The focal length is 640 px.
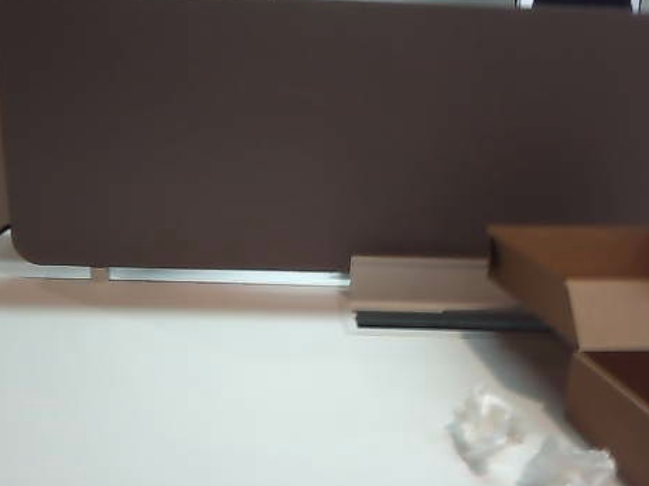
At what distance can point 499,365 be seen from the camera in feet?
2.075

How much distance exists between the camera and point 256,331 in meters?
0.681

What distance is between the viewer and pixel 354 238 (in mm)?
803

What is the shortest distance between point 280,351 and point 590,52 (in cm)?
48.3

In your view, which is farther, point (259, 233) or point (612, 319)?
point (259, 233)

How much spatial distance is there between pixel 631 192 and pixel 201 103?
527 millimetres

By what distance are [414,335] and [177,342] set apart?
25.1 centimetres

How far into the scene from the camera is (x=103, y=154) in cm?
76.1

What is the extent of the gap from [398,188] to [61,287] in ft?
1.410

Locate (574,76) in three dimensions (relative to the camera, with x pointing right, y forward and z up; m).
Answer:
(0.285, 0.752, 0.189)

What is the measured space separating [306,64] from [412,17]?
12.8cm

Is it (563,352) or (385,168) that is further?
(385,168)

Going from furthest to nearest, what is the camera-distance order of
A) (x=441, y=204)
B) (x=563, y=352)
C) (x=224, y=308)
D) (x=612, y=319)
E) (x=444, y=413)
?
(x=441, y=204), (x=224, y=308), (x=563, y=352), (x=612, y=319), (x=444, y=413)

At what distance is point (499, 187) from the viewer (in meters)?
0.789

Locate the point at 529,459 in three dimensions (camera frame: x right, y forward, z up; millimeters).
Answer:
(147, 462, -156)

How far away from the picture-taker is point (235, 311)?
732mm

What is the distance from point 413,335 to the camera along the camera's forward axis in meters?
0.691

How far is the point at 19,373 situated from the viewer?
56.4 centimetres

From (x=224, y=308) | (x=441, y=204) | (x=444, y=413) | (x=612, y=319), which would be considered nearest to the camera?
(x=444, y=413)

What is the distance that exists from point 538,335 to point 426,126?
27.0 cm

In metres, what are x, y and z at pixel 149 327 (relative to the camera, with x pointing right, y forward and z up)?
(-0.188, 0.678, -0.090)

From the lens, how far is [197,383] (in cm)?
56.2

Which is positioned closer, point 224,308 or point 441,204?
point 224,308
